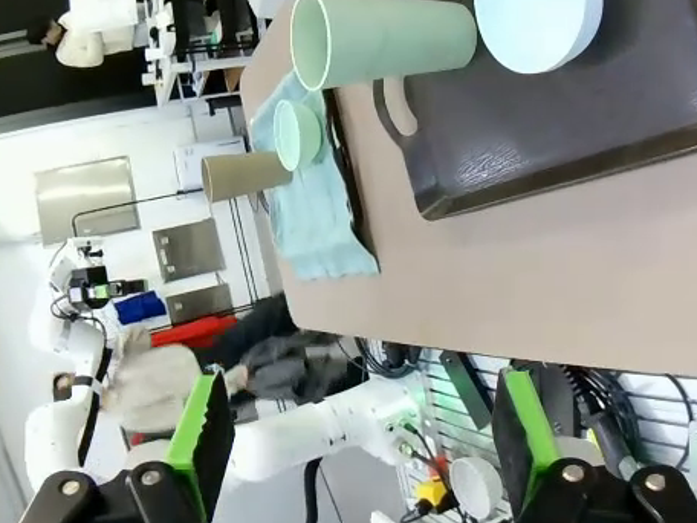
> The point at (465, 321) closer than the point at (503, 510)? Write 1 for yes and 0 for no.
1
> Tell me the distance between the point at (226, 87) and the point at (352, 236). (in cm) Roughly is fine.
315
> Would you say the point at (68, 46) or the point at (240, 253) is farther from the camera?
point at (240, 253)
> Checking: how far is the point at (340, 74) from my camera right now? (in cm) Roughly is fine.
44
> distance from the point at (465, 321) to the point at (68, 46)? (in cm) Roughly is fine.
367
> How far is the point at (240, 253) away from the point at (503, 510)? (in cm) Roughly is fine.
403
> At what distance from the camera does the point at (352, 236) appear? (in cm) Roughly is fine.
79
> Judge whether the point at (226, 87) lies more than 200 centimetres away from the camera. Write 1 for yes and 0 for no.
1
